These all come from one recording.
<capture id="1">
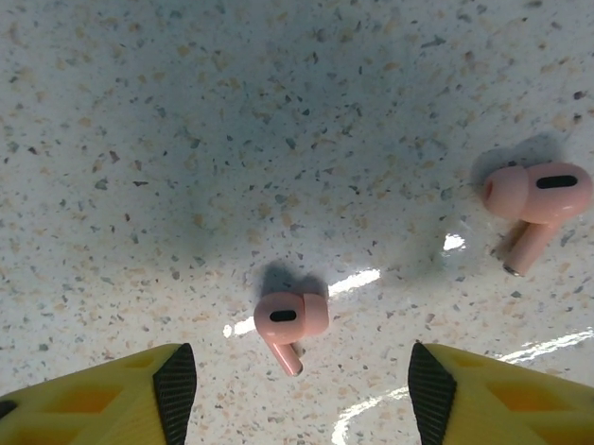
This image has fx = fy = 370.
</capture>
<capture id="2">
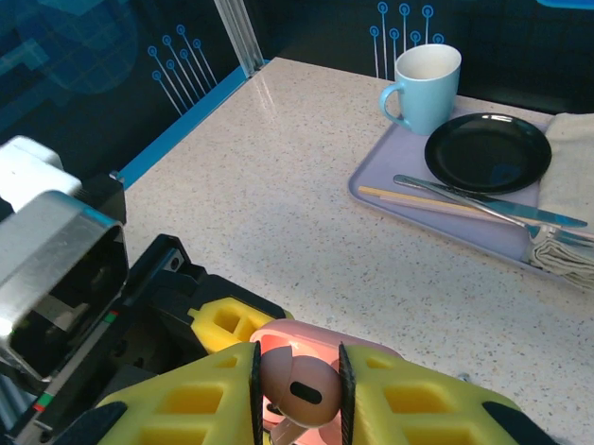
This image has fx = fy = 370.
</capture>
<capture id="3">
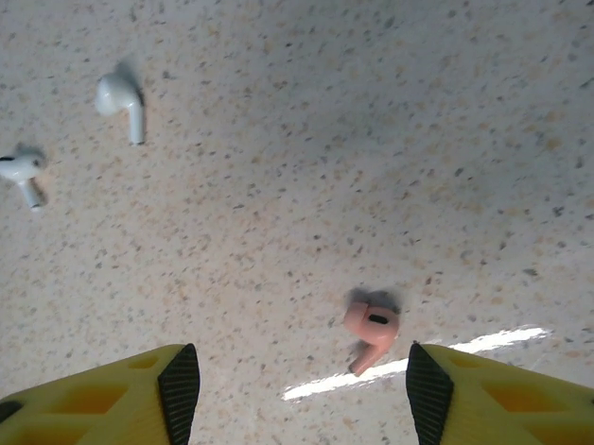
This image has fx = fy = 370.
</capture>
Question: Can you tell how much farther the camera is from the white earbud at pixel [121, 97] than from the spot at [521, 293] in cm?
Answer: approximately 3.4 cm

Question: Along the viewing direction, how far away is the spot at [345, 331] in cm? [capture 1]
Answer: approximately 11.9 cm

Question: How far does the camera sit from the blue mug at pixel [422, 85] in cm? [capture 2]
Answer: approximately 47.3 cm

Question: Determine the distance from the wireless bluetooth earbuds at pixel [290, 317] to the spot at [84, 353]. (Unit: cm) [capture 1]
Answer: approximately 8.2 cm

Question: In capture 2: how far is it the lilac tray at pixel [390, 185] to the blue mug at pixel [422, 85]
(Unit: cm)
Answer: approximately 13.5 cm

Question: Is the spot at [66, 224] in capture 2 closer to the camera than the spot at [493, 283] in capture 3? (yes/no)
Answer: yes

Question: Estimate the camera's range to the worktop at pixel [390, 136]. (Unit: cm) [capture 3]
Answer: approximately 13.9 cm

